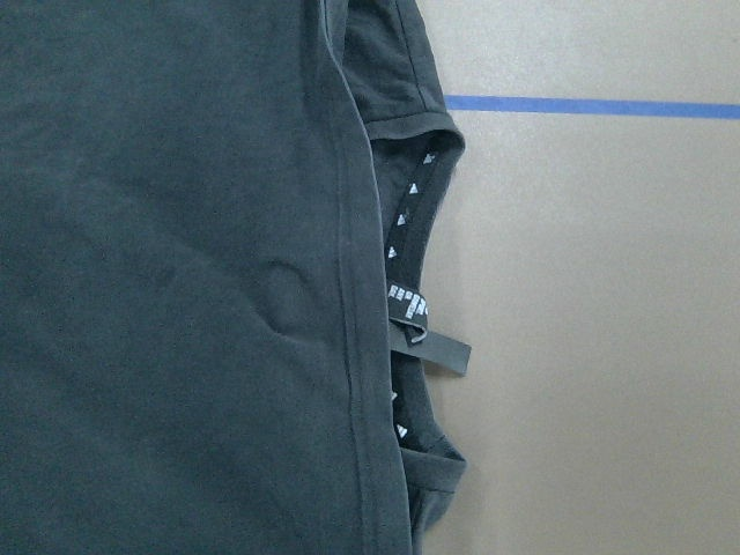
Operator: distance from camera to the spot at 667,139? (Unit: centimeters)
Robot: roughly 32.4 centimetres
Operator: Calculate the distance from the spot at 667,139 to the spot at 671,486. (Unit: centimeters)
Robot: roughly 19.9 centimetres
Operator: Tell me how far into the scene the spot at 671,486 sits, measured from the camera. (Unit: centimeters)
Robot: roughly 27.3 centimetres
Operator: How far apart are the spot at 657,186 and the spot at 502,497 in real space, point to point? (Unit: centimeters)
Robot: roughly 20.0 centimetres
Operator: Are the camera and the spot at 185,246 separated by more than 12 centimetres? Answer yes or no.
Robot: yes
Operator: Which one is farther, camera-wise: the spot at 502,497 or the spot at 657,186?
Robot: the spot at 657,186
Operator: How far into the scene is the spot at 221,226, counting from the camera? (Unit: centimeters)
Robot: roughly 29.3 centimetres
